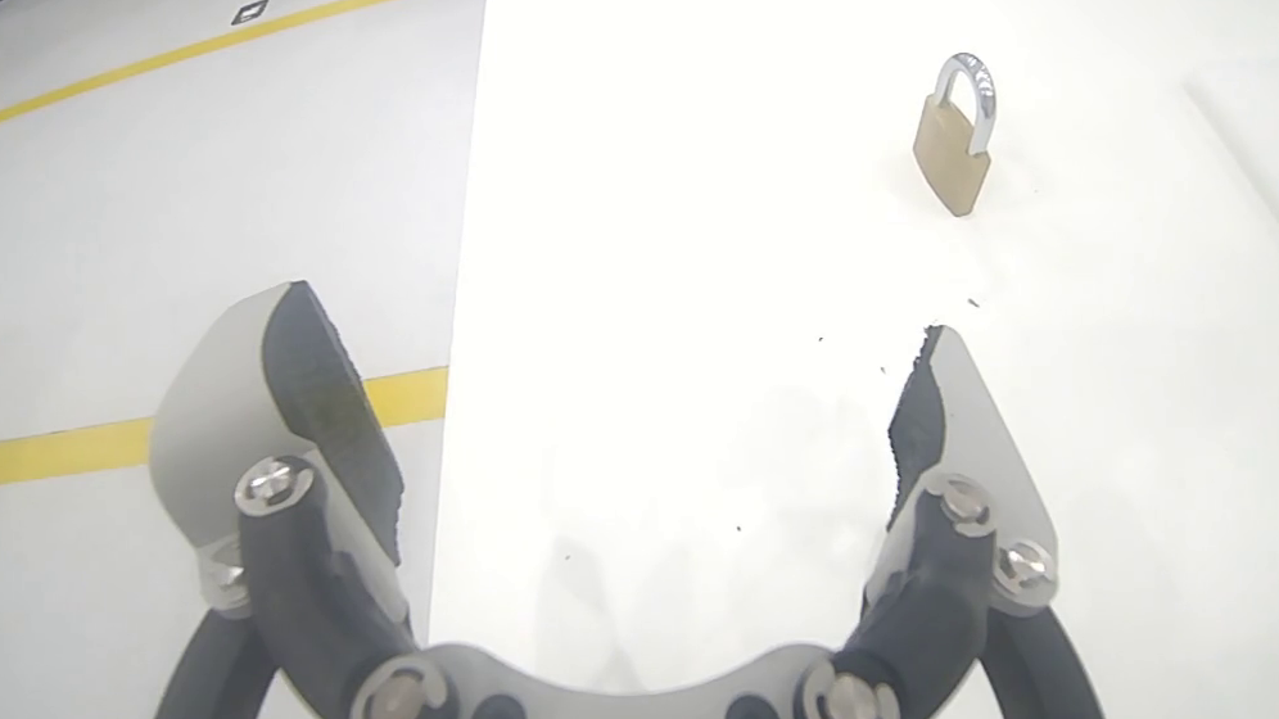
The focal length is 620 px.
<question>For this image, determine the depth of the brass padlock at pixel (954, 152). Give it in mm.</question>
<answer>256 mm.</answer>
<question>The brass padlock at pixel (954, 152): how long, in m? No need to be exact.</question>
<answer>0.06 m.</answer>
